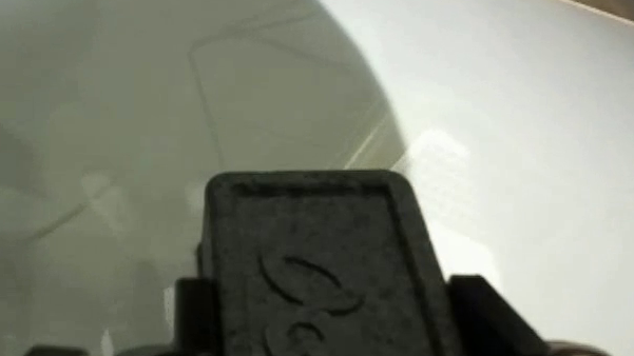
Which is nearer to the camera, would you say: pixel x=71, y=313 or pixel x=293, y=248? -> pixel x=293, y=248
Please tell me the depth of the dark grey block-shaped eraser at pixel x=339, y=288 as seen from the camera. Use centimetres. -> 15.7
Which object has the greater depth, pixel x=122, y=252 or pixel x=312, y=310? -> pixel x=122, y=252
